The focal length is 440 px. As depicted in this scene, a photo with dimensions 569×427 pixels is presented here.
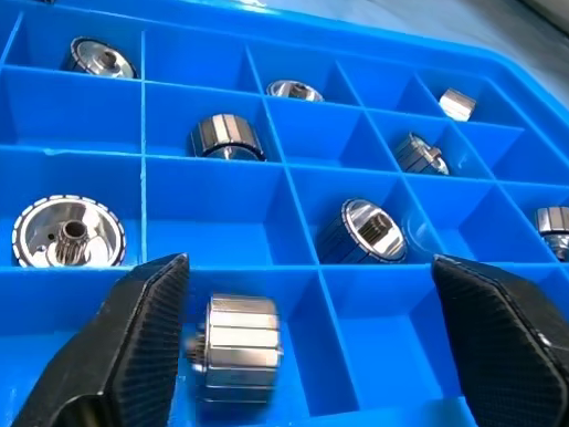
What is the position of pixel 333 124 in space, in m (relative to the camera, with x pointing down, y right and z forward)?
(-0.047, 0.025, 0.232)

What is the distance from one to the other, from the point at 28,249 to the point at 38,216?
0.012 metres

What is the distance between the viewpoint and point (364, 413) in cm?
9.7

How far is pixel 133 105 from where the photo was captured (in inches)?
7.67

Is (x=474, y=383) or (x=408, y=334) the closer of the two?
(x=474, y=383)

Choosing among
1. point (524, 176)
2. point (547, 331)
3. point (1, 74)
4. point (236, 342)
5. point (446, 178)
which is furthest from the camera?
point (524, 176)

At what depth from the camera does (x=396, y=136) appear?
0.800ft

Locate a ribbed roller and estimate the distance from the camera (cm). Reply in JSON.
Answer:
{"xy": [234, 347], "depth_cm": 12.1}

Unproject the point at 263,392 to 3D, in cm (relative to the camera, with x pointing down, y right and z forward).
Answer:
(5.2, -0.6, 12.5)

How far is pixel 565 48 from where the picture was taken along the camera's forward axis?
587 millimetres

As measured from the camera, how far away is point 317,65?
26.2cm

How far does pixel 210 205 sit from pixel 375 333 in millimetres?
84

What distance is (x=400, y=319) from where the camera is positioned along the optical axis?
0.180 metres

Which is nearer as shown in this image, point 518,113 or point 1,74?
point 1,74

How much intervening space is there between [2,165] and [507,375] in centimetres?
15.7

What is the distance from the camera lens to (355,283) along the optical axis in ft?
0.506

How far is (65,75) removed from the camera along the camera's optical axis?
179 millimetres

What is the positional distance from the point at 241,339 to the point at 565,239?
0.173 m
